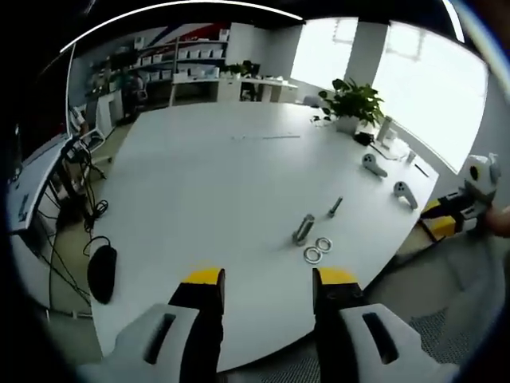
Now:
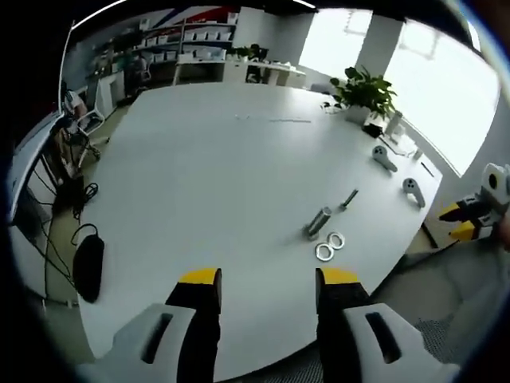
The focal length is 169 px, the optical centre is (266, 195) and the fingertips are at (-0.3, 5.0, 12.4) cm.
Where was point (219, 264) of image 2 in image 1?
[219, 267]
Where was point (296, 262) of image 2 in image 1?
[286, 265]
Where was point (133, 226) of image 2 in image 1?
[141, 237]
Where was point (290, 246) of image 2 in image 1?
[281, 251]
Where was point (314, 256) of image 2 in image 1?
[303, 259]
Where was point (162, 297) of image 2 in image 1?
[167, 298]
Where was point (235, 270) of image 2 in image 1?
[234, 274]
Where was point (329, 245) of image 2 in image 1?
[318, 249]
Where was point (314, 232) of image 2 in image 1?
[302, 238]
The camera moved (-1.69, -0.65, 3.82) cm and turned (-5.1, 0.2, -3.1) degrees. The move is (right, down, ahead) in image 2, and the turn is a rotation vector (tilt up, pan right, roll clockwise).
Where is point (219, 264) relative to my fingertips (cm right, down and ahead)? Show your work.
Same point in image 1: (219, 267)
Lens distortion: too large to triangulate
Estimated depth ~ 21.8 cm
Right of the camera ~ -6.6 cm
Down from the camera ~ 9.8 cm
Offset = (right, down, depth) - fingertips = (-6.6, 9.8, 21.8) - (-0.3, 5.0, 12.4) = (-6.3, 4.8, 9.4) cm
Between the fingers? no
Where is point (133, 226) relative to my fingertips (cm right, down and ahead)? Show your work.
Same point in image 1: (141, 237)
Lens distortion: too large to triangulate
Estimated depth ~ 21.5 cm
Right of the camera ~ -22.2 cm
Down from the camera ~ 5.2 cm
Offset = (right, down, depth) - fingertips = (-22.2, 5.2, 21.5) - (-0.3, 5.0, 12.4) = (-21.9, 0.2, 9.1) cm
Between the fingers? no
